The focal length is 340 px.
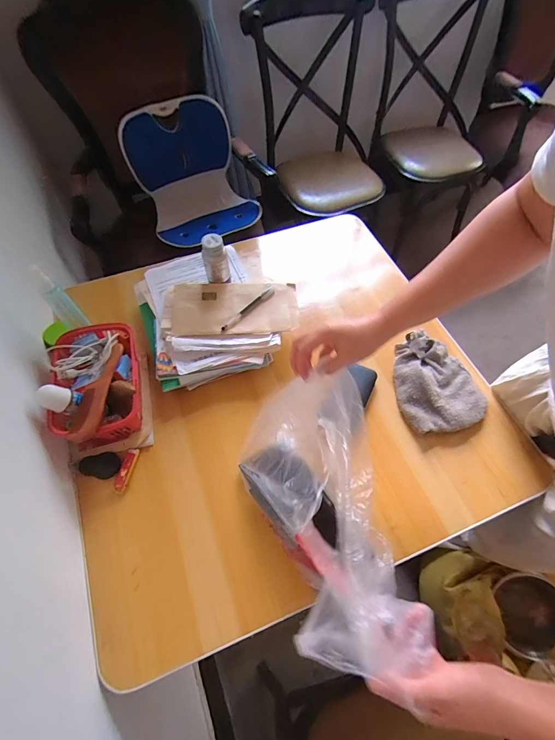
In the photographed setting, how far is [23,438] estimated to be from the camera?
2.529 feet

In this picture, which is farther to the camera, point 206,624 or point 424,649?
point 206,624

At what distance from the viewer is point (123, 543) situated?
1.693ft

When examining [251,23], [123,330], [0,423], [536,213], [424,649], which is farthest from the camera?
[251,23]

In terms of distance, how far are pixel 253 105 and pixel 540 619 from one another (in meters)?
1.723

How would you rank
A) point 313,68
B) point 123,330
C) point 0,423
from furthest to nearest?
point 313,68, point 0,423, point 123,330

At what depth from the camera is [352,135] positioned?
1469 mm

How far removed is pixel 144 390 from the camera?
667 mm

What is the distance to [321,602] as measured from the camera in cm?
34.8

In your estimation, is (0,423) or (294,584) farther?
(0,423)

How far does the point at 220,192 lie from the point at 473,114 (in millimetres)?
1221

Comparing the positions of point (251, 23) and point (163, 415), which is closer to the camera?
point (163, 415)

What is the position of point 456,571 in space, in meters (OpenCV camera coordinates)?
(0.440, 0.500, 0.789)

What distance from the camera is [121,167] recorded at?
113.9 cm

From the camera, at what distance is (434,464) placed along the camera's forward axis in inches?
23.08

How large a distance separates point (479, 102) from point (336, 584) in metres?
1.995

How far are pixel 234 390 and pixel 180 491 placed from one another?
213mm

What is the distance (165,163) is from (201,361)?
892mm

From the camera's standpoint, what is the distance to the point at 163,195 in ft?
3.782

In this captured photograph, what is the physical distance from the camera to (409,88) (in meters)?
1.460

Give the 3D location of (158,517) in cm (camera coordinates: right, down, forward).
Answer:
(-19.7, 24.8, 54.3)

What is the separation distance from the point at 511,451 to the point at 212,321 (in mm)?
608

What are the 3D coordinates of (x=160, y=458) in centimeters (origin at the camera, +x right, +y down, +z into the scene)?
(-20.9, 16.1, 59.4)
